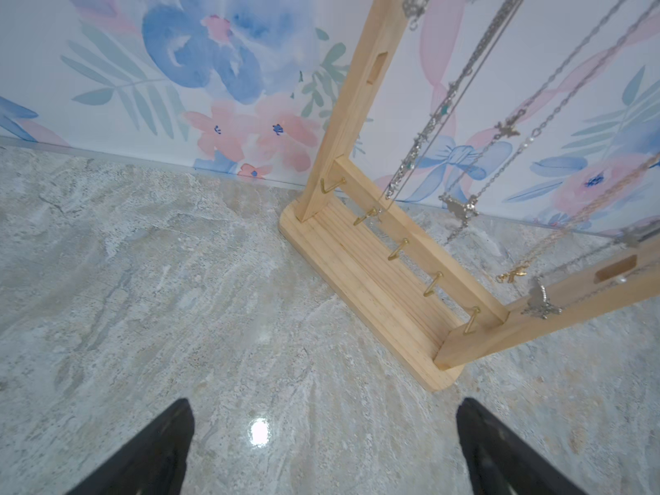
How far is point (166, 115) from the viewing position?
294 mm

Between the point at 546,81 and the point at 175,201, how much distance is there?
16.62 inches

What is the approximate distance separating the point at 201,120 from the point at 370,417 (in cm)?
32.9

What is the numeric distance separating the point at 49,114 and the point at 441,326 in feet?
1.50

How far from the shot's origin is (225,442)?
20.9cm

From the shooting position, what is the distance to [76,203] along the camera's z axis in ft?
0.88

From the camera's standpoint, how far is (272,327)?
26.2cm

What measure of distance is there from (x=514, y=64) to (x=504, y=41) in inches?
1.22

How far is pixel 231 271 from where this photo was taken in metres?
0.28

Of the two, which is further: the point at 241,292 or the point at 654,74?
the point at 654,74

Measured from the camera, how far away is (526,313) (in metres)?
0.21

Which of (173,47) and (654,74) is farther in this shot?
(654,74)

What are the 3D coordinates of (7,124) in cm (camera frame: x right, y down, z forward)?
(-33.4, -11.9, 28.4)

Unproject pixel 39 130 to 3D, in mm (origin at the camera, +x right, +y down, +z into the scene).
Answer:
(-309, -117, 292)

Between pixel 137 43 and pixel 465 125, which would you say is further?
pixel 465 125

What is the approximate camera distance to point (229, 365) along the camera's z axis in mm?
236

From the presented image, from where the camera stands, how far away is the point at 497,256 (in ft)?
1.33
